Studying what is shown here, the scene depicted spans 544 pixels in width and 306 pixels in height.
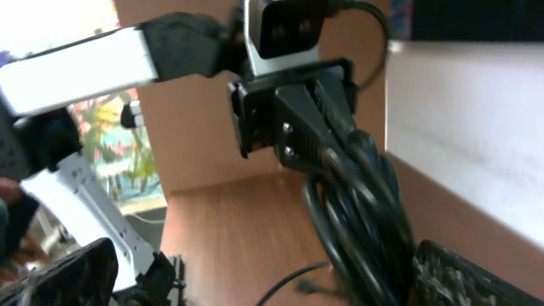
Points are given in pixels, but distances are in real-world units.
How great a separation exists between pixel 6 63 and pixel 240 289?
1.718 ft

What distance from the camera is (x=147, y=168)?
2.75m

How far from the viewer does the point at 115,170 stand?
2.70 meters

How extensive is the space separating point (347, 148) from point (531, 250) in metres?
0.70

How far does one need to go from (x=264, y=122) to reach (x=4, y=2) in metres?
2.58

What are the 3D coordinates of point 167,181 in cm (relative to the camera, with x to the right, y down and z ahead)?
(-35.4, 9.5, 100.7)

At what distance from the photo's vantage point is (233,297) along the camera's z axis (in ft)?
1.94

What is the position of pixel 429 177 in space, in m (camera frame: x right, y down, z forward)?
(0.482, 0.075, 0.925)

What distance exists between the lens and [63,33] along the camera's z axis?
2008 millimetres

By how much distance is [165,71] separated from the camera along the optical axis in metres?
0.29

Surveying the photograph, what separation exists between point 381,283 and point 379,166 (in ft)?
0.17

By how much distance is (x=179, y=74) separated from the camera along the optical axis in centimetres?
28.5

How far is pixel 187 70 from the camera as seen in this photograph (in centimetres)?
28.2

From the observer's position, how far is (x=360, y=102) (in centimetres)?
105.1

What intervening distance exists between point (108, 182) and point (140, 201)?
0.37m

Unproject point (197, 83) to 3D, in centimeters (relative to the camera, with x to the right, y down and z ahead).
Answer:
(-22.5, -21.1, 90.1)

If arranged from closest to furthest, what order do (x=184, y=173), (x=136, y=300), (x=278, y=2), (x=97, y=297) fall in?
(x=97, y=297) → (x=278, y=2) → (x=136, y=300) → (x=184, y=173)

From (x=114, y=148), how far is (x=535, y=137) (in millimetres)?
2799

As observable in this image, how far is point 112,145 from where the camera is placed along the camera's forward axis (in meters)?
2.61

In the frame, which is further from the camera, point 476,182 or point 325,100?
point 476,182

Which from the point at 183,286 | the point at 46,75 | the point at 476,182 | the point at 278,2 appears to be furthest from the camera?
the point at 476,182
